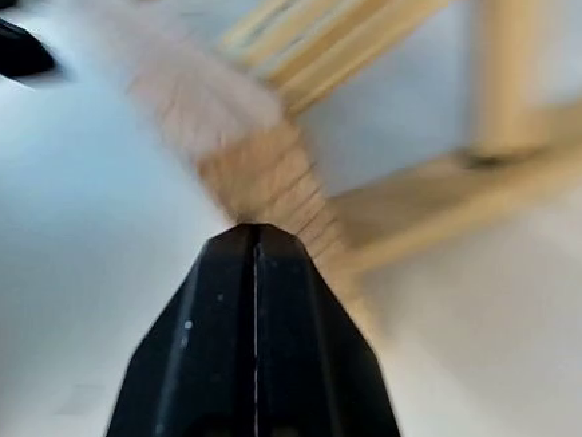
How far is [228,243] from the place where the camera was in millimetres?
83

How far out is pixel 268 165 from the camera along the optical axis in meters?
0.097

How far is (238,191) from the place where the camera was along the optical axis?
3.85 inches

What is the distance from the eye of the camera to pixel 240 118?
9.4cm

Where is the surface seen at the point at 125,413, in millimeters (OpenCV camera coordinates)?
(-24, 28, 57)

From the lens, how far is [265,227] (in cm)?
9.4

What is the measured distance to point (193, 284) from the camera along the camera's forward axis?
7.0 centimetres

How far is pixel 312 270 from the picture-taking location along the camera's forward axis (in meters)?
0.074

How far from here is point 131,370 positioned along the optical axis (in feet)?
0.198

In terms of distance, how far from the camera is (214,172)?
9.1 cm
